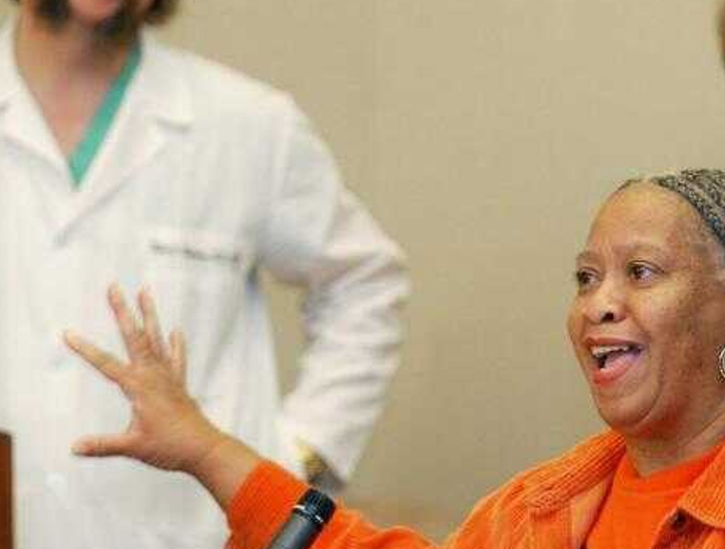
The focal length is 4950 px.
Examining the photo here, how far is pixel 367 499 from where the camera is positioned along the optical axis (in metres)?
11.6

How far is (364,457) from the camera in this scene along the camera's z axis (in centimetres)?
1187

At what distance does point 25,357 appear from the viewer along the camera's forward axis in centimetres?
882

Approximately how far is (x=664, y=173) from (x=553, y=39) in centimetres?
500

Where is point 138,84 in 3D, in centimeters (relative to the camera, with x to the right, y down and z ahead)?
(-42, -35, 919)

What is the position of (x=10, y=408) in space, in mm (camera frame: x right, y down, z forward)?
(-624, 238, 8778)

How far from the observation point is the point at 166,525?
8.80 m

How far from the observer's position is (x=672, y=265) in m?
5.89

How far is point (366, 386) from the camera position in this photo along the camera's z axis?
373 inches

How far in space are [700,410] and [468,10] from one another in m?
5.88

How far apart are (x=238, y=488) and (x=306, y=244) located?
2663 millimetres

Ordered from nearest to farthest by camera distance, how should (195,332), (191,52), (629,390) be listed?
(629,390)
(195,332)
(191,52)

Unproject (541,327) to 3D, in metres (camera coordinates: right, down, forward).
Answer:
(0.41, 0.12, 11.41)

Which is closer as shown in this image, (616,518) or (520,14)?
(616,518)

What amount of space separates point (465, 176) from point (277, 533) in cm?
621

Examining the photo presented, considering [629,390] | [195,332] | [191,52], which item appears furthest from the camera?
[191,52]

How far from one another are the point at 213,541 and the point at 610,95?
8.80 feet

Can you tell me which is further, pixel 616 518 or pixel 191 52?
pixel 191 52

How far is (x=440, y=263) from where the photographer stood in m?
11.8

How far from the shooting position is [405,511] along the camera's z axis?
452 inches

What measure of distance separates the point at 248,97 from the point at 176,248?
1.52 ft

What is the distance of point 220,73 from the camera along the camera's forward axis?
942 centimetres

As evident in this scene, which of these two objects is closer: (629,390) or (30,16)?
(629,390)
